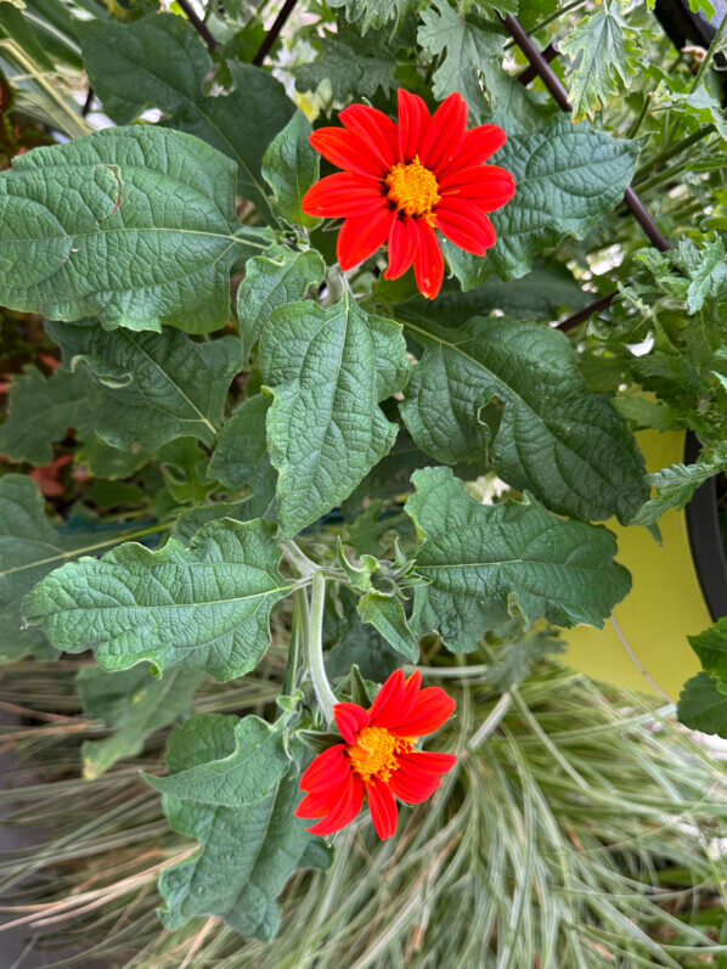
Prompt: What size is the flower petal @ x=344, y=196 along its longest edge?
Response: 2.5 cm

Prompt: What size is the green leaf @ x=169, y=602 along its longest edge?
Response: 8.8 cm

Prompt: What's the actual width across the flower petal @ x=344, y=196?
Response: 1.4 cm

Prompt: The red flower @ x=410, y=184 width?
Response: 6.5 cm

